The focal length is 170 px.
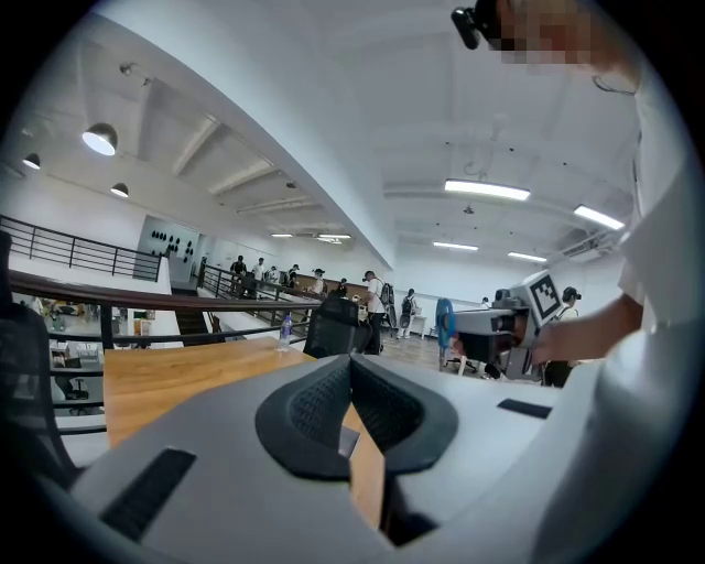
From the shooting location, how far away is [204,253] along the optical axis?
4723 mm

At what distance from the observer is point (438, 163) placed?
2452 mm

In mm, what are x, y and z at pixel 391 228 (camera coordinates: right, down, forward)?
(1236, -1463, 4834)

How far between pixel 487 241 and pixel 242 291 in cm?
772.5

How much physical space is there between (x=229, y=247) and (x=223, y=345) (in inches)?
232.66

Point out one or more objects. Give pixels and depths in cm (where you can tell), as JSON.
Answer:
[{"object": "tabletop", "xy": [166, 376]}, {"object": "blue scissors", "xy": [443, 321], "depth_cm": 23.4}]

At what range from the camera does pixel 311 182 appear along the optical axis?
1.478 m

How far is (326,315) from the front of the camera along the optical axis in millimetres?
1277

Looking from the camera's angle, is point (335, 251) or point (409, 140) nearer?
point (409, 140)

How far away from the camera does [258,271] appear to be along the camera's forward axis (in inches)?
196.93

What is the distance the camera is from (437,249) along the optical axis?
5.722 m

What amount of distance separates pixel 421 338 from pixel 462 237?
3.705 m

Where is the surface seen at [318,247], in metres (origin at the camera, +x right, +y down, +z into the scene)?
(-1.240, -1.153, 6.343)

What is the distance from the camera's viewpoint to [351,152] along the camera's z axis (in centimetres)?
202.2

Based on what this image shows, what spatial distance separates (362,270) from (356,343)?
16.079 feet

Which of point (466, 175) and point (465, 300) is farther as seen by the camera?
point (465, 300)

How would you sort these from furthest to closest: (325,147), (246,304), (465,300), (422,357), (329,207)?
(465,300) → (422,357) → (329,207) → (325,147) → (246,304)

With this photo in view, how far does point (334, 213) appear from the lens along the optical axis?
82.94 inches
